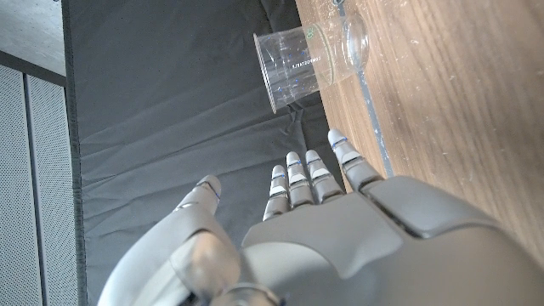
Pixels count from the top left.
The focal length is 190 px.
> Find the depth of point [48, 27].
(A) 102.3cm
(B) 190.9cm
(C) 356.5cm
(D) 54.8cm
A
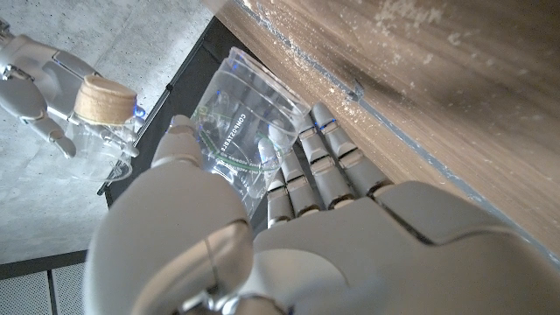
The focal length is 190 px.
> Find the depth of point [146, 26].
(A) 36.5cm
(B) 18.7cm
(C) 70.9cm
C
